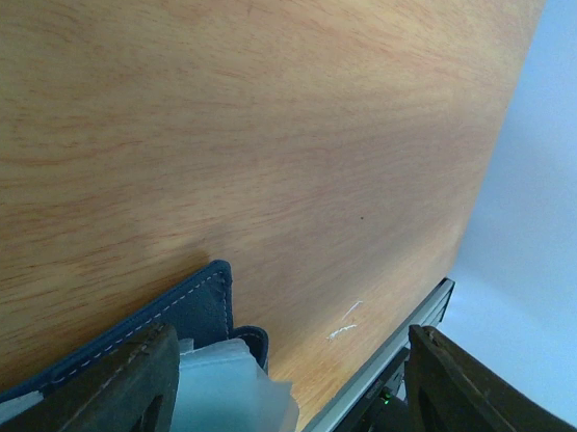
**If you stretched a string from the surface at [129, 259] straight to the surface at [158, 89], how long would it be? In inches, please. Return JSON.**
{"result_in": 1.7}

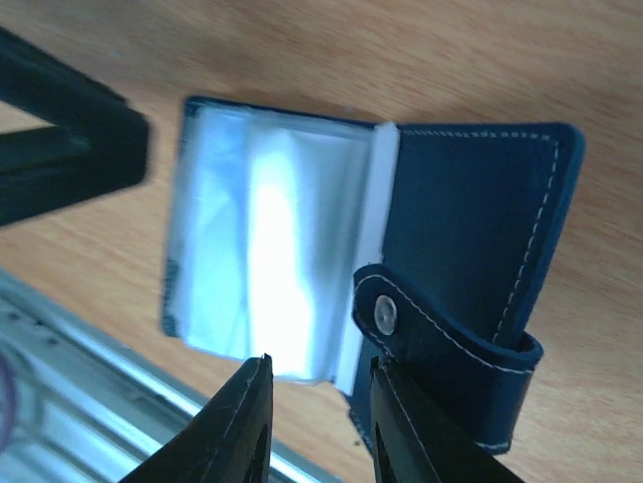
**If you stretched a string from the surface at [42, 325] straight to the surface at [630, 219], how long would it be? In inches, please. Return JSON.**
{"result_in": 11.3}

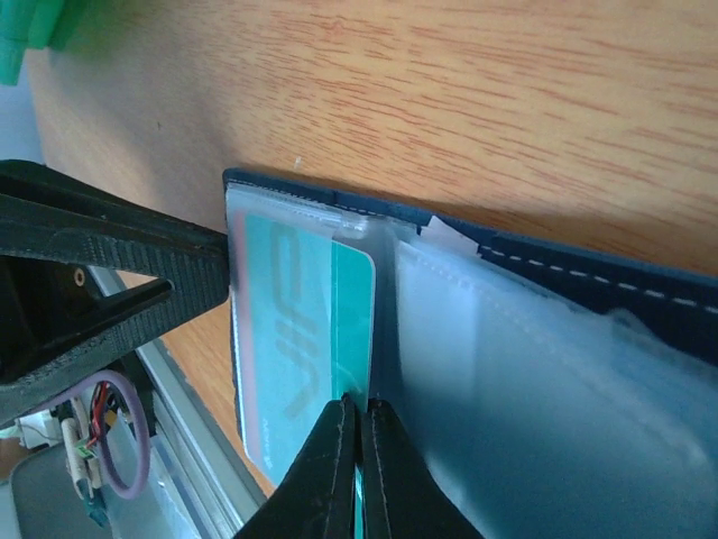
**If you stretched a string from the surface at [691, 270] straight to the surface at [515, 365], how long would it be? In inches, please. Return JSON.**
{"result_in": 1.0}

